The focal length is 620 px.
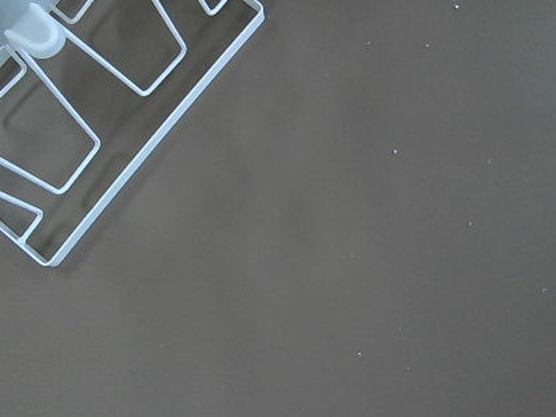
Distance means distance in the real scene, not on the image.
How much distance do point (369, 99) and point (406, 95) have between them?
25 mm

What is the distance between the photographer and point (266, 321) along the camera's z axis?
0.401 metres

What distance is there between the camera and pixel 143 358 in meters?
0.402

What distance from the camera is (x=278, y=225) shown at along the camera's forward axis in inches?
16.13

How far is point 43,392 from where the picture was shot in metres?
0.402

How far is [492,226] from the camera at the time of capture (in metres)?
0.403

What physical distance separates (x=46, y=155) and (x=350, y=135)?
0.210 m

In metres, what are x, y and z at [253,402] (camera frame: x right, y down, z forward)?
(-0.016, 0.122, 0.395)

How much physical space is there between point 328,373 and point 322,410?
2.3 centimetres

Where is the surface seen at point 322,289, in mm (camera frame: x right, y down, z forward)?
(29, 52, 403)

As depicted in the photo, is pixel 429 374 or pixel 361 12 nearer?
pixel 429 374

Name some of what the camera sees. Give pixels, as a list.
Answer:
- wire rack (54, 112)

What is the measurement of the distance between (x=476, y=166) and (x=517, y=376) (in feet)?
0.434

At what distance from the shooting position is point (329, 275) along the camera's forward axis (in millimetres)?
404

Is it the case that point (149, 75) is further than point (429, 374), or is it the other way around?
point (149, 75)

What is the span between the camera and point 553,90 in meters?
0.413

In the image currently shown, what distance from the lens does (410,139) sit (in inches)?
16.28
